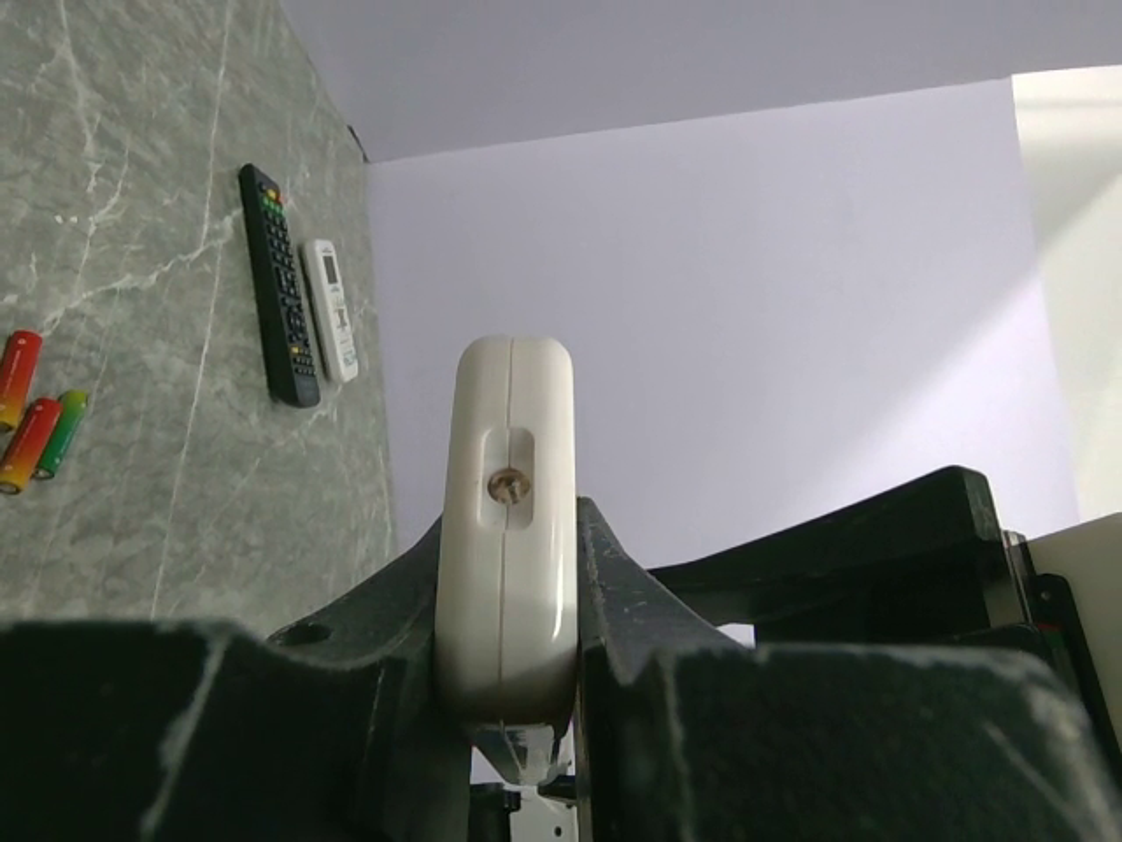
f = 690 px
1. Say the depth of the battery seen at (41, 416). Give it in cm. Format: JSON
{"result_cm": 28.2}
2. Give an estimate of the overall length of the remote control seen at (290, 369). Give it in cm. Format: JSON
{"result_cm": 18.6}
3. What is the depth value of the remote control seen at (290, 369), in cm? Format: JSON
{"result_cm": 51.2}
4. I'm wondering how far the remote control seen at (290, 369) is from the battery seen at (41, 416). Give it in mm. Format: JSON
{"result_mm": 234}
